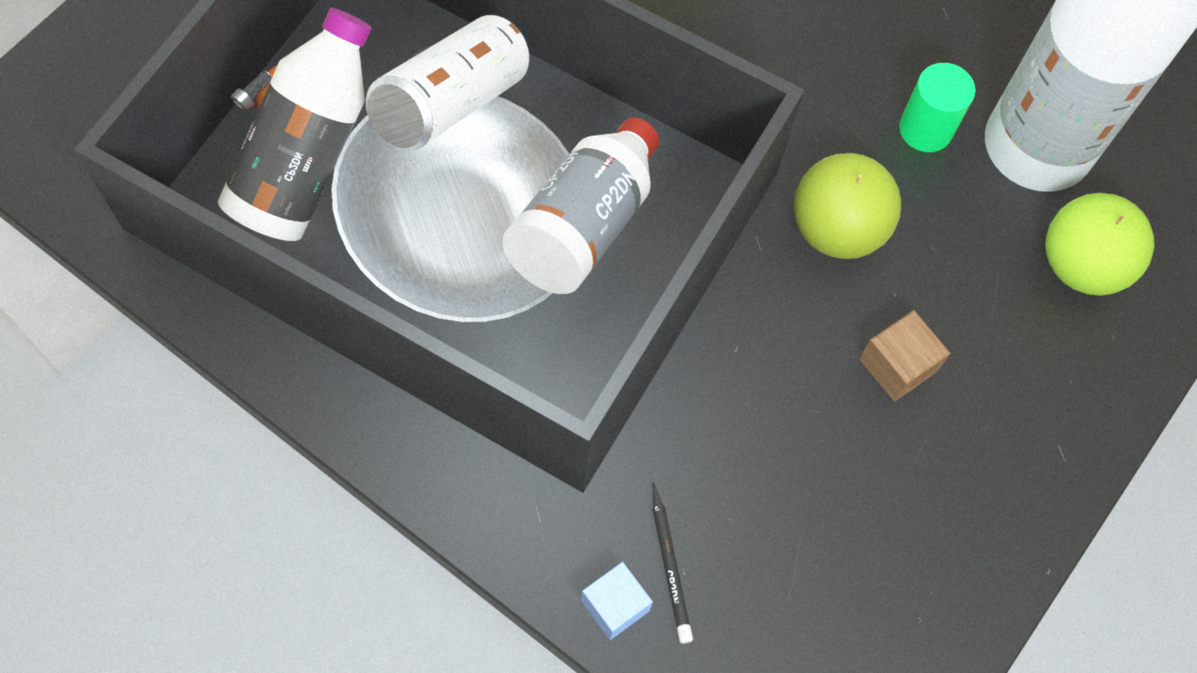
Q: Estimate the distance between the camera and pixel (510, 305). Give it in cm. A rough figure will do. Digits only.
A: 99
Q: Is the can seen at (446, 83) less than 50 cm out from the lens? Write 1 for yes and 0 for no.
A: 0
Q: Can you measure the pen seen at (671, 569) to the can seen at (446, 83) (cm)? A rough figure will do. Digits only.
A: 36
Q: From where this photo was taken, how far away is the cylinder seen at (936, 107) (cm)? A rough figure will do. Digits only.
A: 106
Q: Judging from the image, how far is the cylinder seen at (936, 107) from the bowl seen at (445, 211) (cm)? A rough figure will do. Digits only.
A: 37
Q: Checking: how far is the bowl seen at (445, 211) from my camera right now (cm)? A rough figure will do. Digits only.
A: 102
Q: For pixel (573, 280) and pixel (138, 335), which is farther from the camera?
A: pixel (138, 335)
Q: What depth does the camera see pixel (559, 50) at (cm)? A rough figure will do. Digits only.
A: 110
